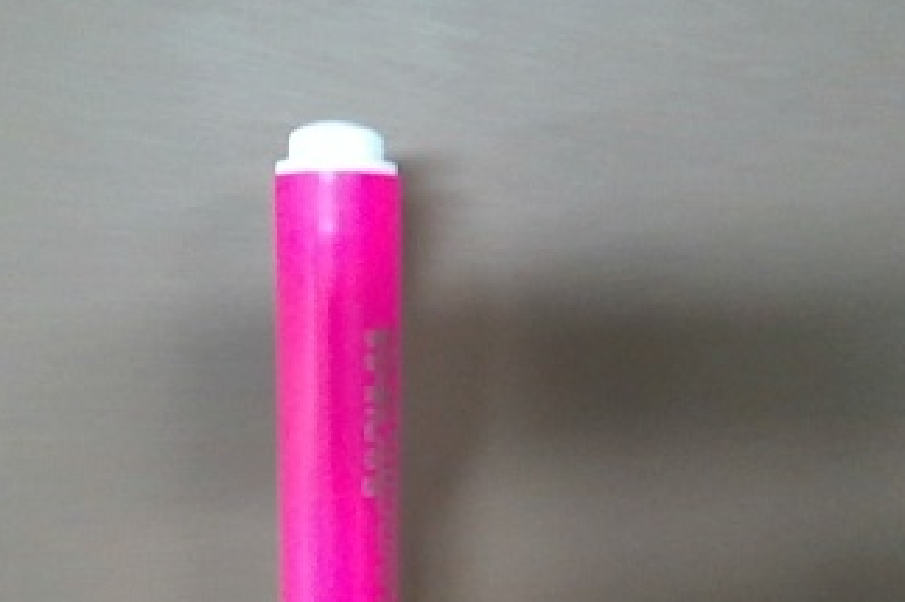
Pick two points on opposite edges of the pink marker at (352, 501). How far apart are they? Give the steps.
Actual size ≈ 1.5 cm
Edge pixels: (281, 501), (396, 501)
Size in the image = 396 − 281 = 115 px
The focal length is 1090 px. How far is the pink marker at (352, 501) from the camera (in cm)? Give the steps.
Distance = focal length × actual size ÷ size in the image = 1090 × 1.5 ÷ 115 = 14.2 cm
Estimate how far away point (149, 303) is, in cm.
16.7
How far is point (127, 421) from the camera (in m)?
0.17
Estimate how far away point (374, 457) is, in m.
0.14
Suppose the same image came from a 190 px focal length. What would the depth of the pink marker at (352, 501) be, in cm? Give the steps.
Distance = focal length × actual size ÷ size in the image = 190 × 1.5 ÷ 115 = 2.5 cm
